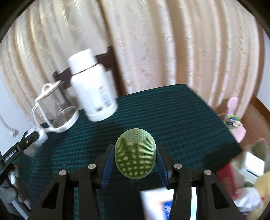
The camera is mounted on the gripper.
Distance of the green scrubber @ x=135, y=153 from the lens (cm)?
roughly 10.9 cm
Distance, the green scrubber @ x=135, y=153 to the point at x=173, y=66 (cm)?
roughly 51.7 cm
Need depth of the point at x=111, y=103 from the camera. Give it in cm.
roughly 36.2 cm
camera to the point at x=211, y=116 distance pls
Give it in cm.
roughly 27.1 cm
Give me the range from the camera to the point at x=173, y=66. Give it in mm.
roughly 468 mm
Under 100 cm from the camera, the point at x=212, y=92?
yes
